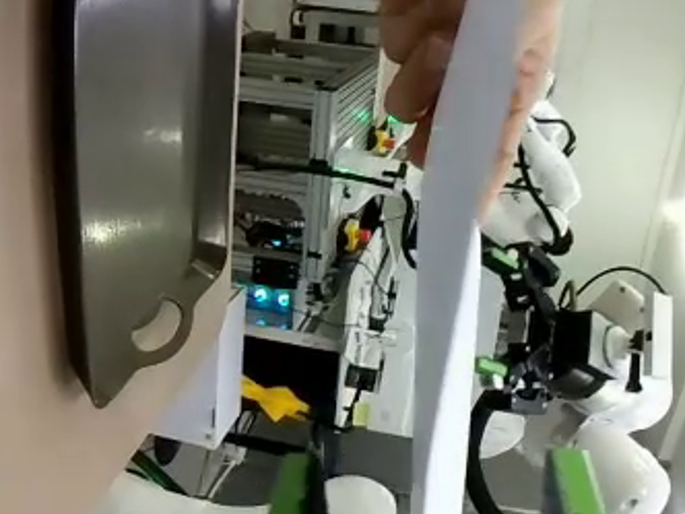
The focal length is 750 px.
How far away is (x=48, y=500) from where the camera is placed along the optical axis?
0.54 meters

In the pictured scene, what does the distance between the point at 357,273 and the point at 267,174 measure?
1.503 feet

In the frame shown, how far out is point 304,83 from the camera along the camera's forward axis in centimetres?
213.8

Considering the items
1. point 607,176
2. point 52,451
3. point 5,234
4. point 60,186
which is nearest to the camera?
point 5,234

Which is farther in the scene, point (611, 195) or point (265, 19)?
point (611, 195)

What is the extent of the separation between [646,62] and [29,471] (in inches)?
210.23

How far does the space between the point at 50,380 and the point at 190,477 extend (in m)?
3.02

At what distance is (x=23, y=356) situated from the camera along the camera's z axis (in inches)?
19.05

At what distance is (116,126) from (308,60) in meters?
2.00

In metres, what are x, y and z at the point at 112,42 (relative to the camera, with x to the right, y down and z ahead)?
(-0.171, -0.156, 0.515)

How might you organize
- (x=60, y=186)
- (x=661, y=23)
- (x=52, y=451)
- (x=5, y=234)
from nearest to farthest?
(x=5, y=234) → (x=60, y=186) → (x=52, y=451) → (x=661, y=23)

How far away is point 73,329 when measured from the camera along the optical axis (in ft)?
1.71

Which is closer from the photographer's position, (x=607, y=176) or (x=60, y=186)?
(x=60, y=186)

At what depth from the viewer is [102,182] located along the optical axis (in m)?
0.55

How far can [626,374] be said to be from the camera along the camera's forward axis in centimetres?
65.2

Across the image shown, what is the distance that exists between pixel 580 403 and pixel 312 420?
1957 mm

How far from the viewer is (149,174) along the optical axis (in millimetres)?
624

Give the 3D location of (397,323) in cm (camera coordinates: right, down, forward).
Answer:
(17.9, 21.8, 244.9)

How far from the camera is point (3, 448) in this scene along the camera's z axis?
468mm

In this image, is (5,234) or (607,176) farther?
(607,176)

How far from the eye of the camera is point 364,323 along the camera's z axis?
8.032ft

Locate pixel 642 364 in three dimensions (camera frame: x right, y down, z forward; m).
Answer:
(0.264, 0.096, 0.616)

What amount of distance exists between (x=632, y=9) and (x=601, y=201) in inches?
57.84
